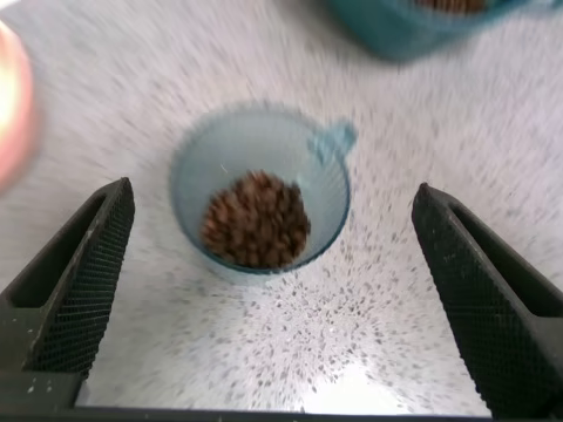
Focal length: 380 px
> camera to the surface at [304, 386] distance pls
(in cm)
25.3
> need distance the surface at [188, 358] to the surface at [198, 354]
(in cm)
0.7
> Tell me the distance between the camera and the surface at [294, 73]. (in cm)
32.2
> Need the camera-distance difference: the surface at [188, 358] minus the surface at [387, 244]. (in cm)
-4.6
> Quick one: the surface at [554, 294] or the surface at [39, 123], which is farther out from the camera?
surface at [39, 123]
